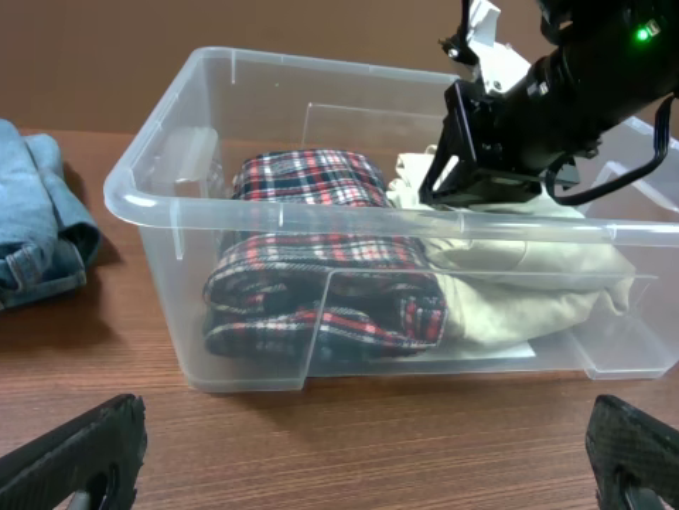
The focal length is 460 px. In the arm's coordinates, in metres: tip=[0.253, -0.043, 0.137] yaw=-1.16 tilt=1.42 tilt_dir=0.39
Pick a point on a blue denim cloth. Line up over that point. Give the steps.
Blue denim cloth: pixel (6, 227)
Going straight down, the gripper lands: below the picture
Gap right in the picture ≈ -0.202 m
Gap up in the picture ≈ 0.168 m
Picture right, in the arm's axes = (cos(yaw), sin(yaw)) = (cos(-1.16), sin(-1.16)) = (0.399, -0.917)
Picture up, in the arm's axes = (-sin(yaw), cos(yaw)) = (0.917, 0.399)
Move = gap right · picture right + gap up · picture up = -0.202 · (0.399, -0.917) + 0.168 · (0.917, 0.399) = (0.073, 0.252) m
New position = tip + move = (0.253, -0.043) + (0.073, 0.252) = (0.326, 0.209) m
Distance to move = √(0.073² + 0.252²) = 0.262 m
Already lined up (within 0.02 m)? 0.262 ≥ 0.02, so no
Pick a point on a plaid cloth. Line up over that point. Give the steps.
Plaid cloth: pixel (273, 276)
Going straight down, the gripper lands: below the picture
Gap right in the picture ≈ -0.038 m
Gap up in the picture ≈ 0.114 m
Picture right, in the arm's axes = (cos(yaw), sin(yaw)) = (cos(-1.16), sin(-1.16)) = (0.399, -0.917)
Picture up, in the arm's axes = (-sin(yaw), cos(yaw)) = (0.917, 0.399)
Move = gap right · picture right + gap up · picture up = -0.038 · (0.399, -0.917) + 0.114 · (0.917, 0.399) = (0.089, 0.080) m
New position = tip + move = (0.253, -0.043) + (0.089, 0.080) = (0.342, 0.037) m
Distance to move = √(0.089² + 0.080²) = 0.120 m
Already lined up (within 0.02 m)? 0.120 ≥ 0.02, so no
